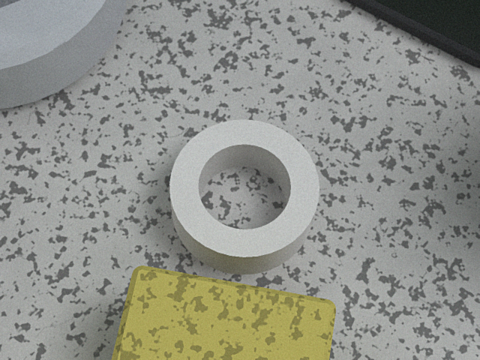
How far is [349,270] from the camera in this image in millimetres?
325

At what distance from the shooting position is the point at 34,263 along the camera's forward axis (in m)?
0.322

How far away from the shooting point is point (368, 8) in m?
0.365

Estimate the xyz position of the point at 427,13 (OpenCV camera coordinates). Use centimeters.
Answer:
(7.4, -6.6, 36.0)

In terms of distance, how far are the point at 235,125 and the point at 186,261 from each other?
5.1 centimetres

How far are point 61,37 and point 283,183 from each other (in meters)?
0.094

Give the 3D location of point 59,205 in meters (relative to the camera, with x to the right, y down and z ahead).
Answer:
(-0.065, 0.009, 0.331)

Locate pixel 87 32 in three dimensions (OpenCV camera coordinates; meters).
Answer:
(-0.055, -0.053, 0.330)

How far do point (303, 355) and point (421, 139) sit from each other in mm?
113

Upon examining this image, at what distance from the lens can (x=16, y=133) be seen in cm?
34.2

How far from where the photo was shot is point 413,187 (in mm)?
339

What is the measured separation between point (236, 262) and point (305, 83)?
3.27 inches

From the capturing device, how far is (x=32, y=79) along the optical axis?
33.0 centimetres

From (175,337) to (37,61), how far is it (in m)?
0.114

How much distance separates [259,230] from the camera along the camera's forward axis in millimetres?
310

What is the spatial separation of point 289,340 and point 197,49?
135mm

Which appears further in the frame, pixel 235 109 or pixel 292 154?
pixel 235 109

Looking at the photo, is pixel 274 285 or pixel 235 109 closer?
pixel 274 285

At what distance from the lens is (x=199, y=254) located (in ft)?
1.047

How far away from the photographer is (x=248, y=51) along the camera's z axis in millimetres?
360

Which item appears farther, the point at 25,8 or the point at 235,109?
the point at 235,109
